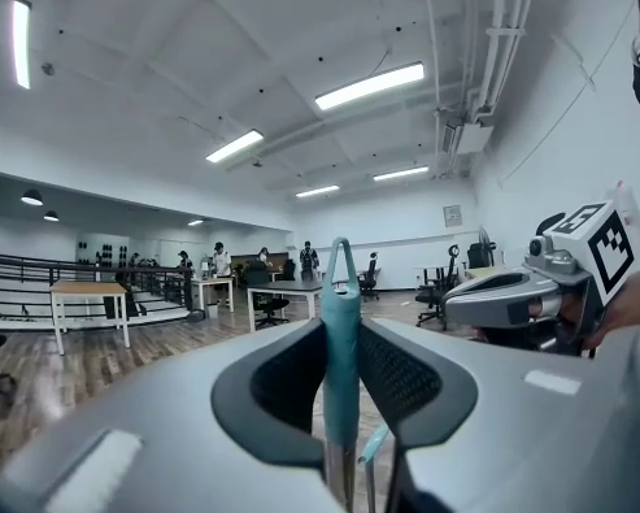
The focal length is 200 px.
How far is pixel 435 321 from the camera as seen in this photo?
2683mm

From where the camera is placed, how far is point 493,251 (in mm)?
3383

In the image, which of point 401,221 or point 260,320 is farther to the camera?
point 401,221

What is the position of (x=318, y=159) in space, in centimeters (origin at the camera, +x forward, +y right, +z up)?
(414.2, -5.5, 222.1)

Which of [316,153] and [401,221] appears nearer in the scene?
[316,153]

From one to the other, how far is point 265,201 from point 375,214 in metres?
3.213

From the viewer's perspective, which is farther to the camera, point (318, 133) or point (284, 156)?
point (284, 156)

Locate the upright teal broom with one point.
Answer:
(338, 290)

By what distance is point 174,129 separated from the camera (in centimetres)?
271.1

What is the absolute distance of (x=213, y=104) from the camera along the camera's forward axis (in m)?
2.392

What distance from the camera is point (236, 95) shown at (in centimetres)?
229.2

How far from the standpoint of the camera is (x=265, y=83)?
2136 mm

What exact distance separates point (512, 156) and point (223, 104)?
4.583 metres

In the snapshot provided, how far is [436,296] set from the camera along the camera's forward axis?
8.028ft

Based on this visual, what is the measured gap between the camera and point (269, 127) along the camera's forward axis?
3.100 meters

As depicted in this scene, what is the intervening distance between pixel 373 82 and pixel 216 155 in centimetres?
245.3

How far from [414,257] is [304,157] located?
3854 mm

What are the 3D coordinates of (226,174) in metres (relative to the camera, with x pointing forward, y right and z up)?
(4.266, -2.287, 1.909)
